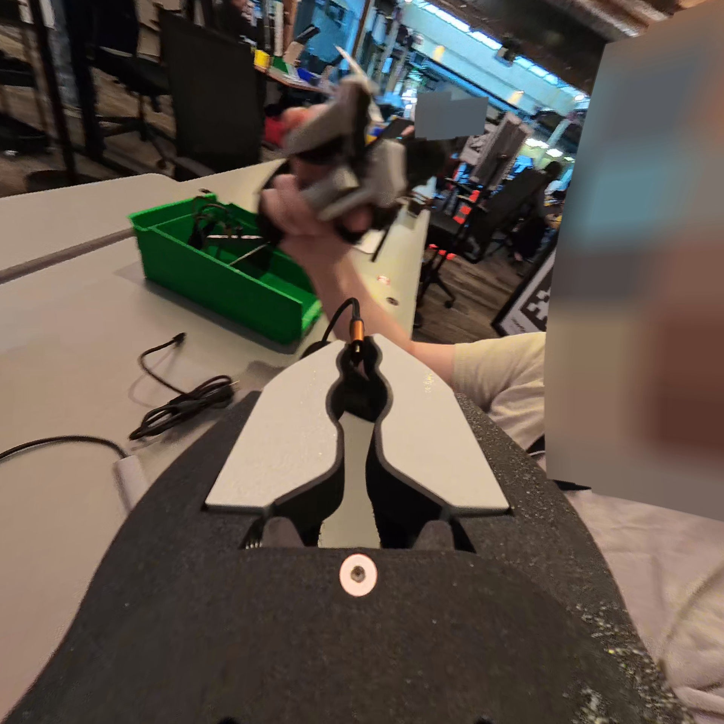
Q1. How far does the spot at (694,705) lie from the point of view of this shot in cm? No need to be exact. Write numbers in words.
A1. Twenty centimetres.

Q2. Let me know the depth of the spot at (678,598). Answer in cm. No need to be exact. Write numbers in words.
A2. Twenty-three centimetres.

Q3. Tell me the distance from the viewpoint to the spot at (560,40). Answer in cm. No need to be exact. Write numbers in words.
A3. Four hundred thirty-two centimetres.

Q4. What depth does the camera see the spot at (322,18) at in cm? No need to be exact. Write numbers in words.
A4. Four hundred ninety-seven centimetres.

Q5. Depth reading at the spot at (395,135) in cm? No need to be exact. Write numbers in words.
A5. Two hundred eighteen centimetres.

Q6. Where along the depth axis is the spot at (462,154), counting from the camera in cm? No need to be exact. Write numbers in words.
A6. Two hundred forty-eight centimetres.

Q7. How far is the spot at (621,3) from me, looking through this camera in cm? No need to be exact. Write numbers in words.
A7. Three hundred seventy-three centimetres.

